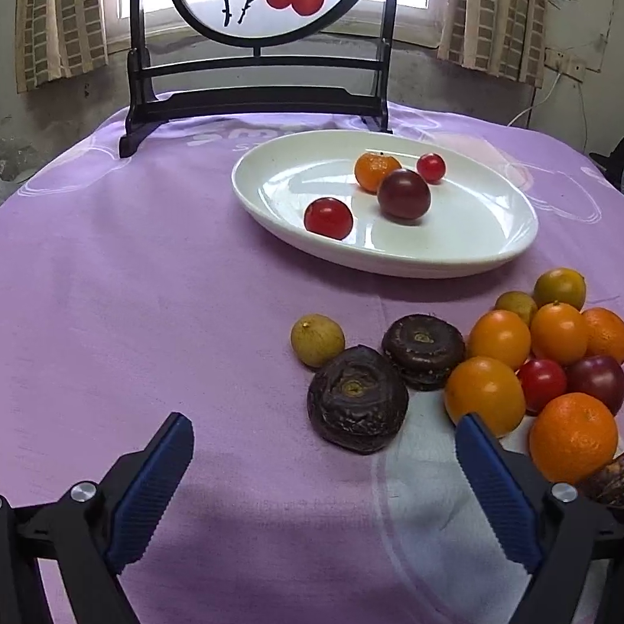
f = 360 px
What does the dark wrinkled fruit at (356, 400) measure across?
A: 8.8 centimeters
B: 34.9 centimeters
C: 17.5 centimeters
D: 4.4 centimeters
D
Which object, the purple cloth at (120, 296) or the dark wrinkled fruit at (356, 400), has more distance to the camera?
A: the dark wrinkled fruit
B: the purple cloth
B
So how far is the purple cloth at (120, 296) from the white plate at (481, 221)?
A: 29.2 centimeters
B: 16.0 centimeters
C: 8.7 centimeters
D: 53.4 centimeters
A
